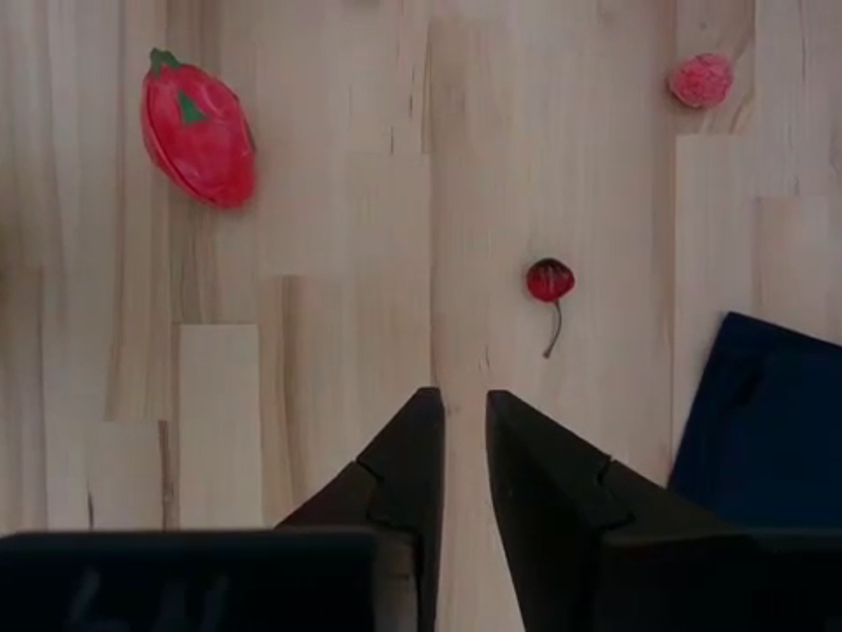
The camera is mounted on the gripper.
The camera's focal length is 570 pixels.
### If this photo were rotated 90 degrees clockwise, would the big red fruit at column 200, row 130 end up nearer the bottom or top?
top

### Is the big red fruit at column 200, row 130 closer to the right or left edge of the photo?
left

